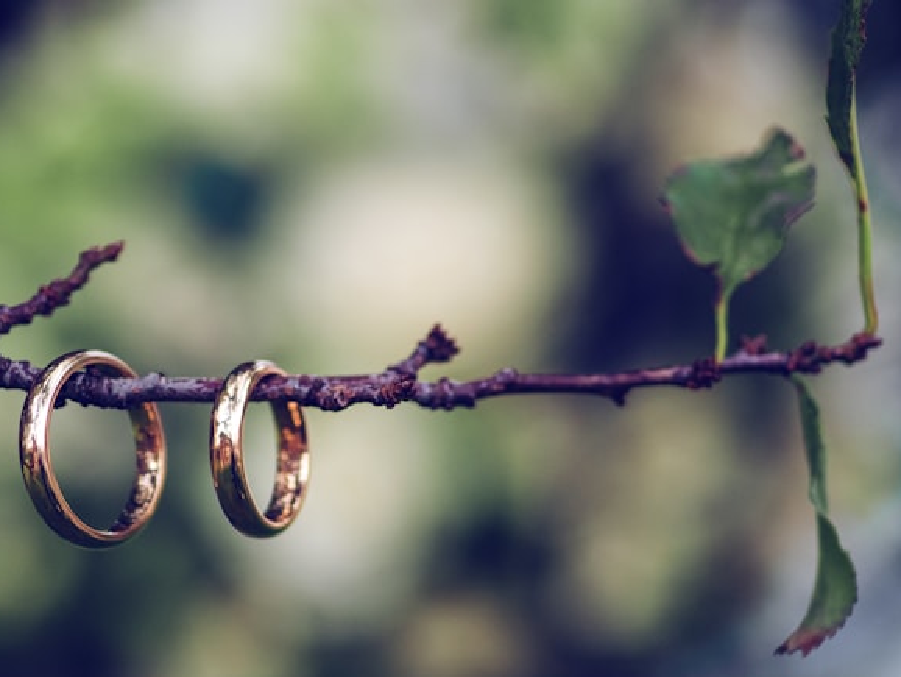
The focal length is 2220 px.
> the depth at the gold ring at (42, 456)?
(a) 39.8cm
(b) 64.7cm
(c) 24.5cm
c
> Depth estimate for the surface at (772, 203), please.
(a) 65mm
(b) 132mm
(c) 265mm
c
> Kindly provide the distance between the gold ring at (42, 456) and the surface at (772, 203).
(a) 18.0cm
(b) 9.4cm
b
